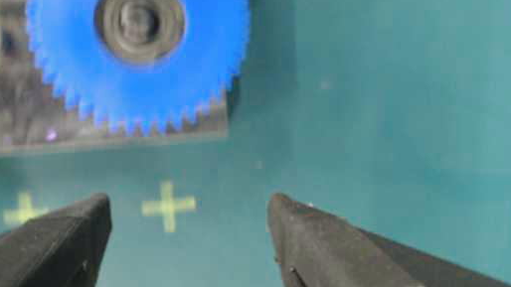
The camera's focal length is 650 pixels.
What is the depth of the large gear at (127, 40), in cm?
24.9
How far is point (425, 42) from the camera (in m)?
0.32
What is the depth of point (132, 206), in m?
0.33
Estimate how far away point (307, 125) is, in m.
0.33
